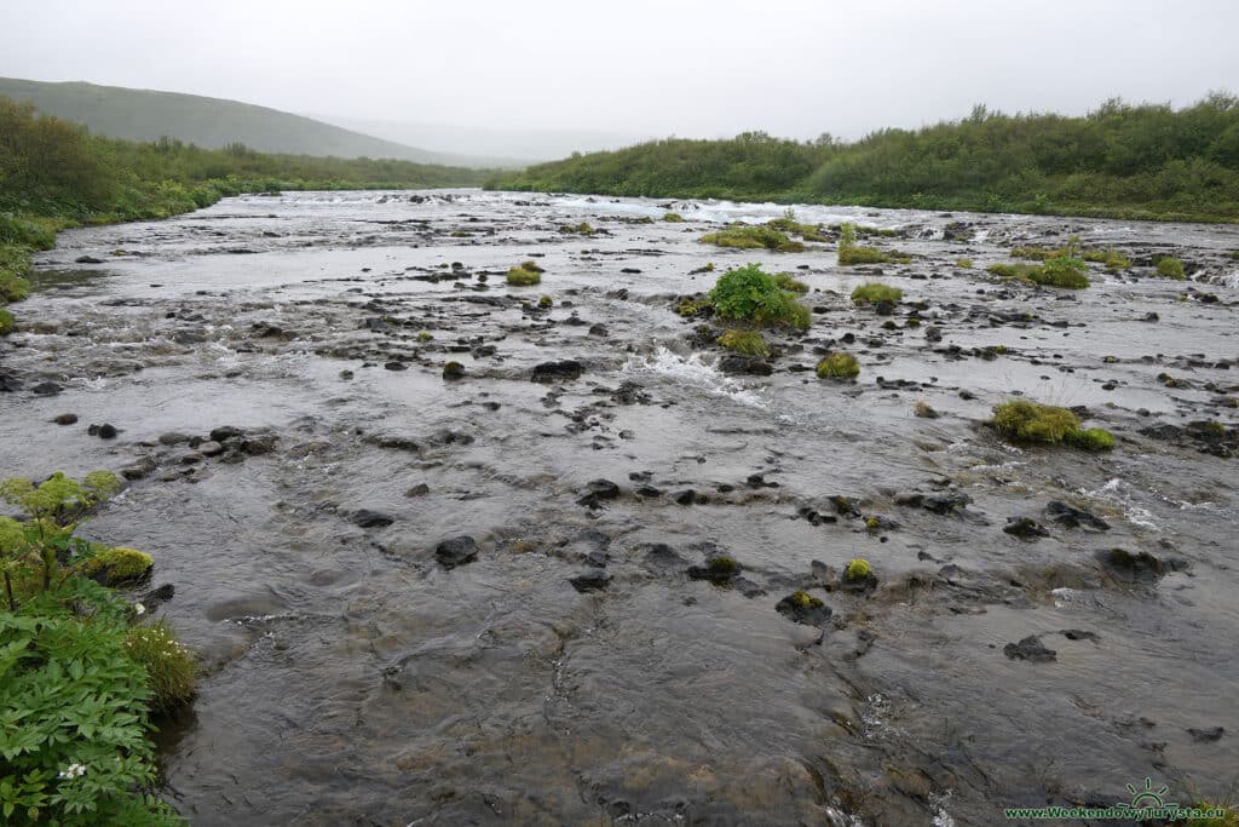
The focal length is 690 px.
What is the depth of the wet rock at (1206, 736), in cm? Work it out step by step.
Endpoints: (1187, 734), (1226, 731)
Physical size ≈ 29.4 cm
Apparent size = √((1226 - 1187)² + (734 - 731)²) = 39 px
Depth = focal length × physical size / apparent size = 690 × 29.4 / 39 = 520.2 cm
